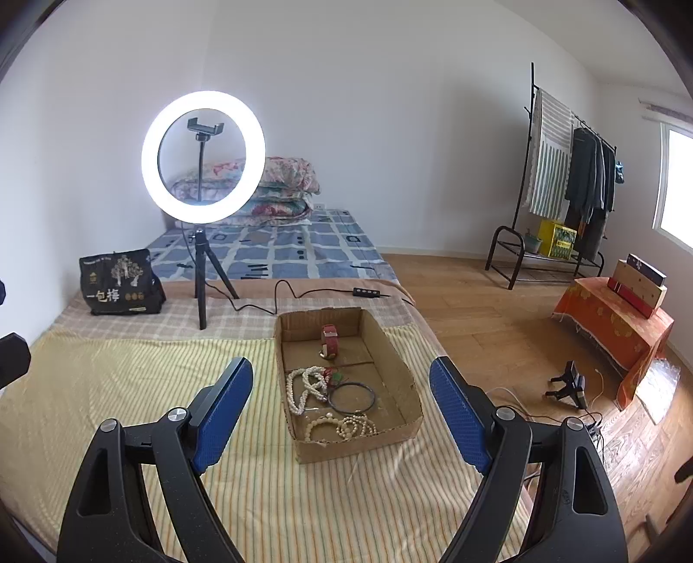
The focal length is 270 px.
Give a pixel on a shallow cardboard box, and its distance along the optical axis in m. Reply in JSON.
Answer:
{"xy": [392, 351], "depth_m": 0.402}

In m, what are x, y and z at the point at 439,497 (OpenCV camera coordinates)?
(0.121, 0.257, 0.236)

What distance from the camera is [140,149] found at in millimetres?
761

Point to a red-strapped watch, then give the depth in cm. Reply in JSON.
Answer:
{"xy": [330, 340], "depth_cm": 42.0}

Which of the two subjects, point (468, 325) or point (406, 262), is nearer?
point (468, 325)

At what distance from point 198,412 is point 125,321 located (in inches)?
23.61

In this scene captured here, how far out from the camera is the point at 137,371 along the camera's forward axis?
35.6 cm

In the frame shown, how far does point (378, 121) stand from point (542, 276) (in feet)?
5.95

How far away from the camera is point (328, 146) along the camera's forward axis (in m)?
1.51

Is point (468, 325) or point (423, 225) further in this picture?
point (423, 225)

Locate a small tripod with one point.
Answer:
(572, 383)

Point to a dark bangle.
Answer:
(352, 397)

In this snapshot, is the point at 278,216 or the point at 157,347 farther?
the point at 278,216

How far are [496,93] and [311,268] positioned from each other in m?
1.96

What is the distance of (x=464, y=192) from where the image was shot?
175.0cm

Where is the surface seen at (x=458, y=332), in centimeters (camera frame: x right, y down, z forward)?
(53.0, 20.1, 110.9)

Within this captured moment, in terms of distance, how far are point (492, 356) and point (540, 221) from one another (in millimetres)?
1460

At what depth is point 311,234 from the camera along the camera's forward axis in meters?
1.15

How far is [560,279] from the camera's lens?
71.66 inches

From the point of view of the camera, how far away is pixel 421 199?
5.758 feet

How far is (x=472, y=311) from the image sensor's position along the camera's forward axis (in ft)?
4.21

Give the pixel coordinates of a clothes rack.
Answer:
[559, 173]

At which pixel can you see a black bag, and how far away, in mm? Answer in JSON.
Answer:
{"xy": [119, 284], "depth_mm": 465}
